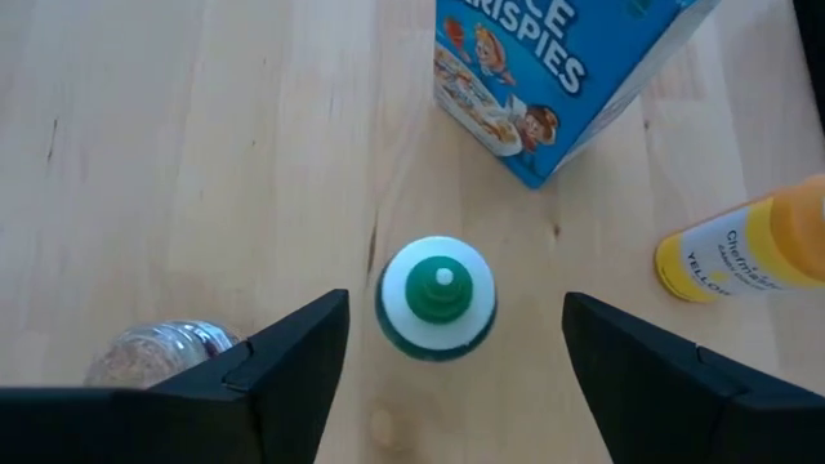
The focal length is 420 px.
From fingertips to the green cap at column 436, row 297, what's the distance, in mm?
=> 18 mm
